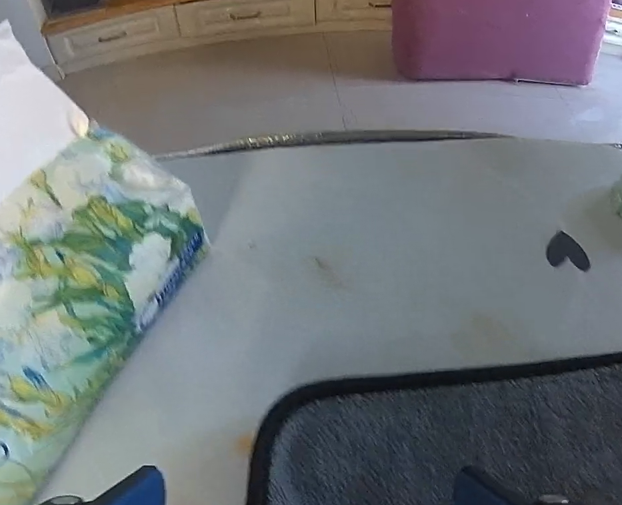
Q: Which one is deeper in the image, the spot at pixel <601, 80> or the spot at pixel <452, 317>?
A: The spot at pixel <601, 80>
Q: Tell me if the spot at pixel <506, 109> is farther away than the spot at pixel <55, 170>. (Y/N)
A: Y
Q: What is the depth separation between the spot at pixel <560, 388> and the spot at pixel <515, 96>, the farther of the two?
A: 1.332 m
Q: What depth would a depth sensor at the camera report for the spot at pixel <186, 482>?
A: 0.187 m
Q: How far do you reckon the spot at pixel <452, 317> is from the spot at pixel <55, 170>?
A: 0.189 m
